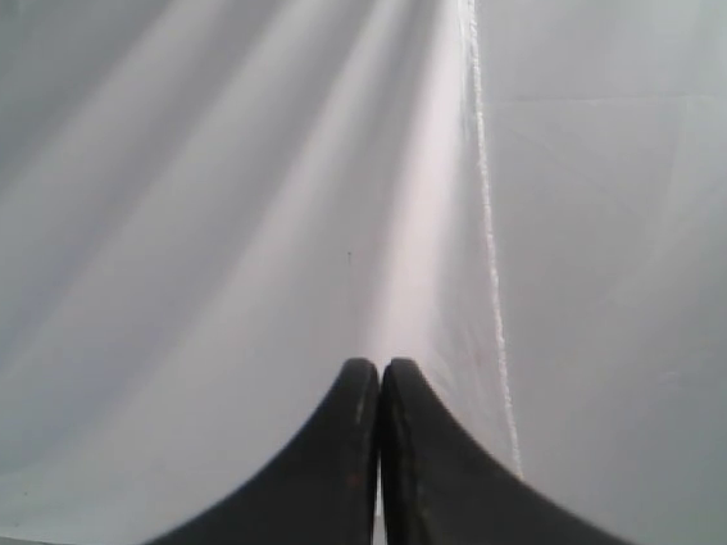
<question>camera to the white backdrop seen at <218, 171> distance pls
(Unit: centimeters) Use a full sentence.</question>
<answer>The camera sees the white backdrop seen at <218, 171> at a depth of 68 cm.</answer>
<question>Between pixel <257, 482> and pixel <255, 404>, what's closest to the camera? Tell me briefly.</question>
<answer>Depth-wise, of pixel <257, 482> and pixel <255, 404>, the nearer is pixel <257, 482>.</answer>
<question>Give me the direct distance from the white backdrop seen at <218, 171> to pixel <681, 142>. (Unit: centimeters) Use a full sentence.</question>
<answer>The vector from the white backdrop seen at <218, 171> to pixel <681, 142> has a length of 46 cm.</answer>
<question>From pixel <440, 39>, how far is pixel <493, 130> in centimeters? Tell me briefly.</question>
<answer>Straight-line distance, pixel <440, 39> to pixel <493, 130>: 10 cm.</answer>
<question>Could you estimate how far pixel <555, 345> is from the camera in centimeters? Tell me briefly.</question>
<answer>Pixel <555, 345> appears at a camera distance of 63 cm.</answer>
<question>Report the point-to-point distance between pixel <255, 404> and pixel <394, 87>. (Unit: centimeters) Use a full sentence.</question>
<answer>The actual distance between pixel <255, 404> and pixel <394, 87> is close to 37 cm.</answer>
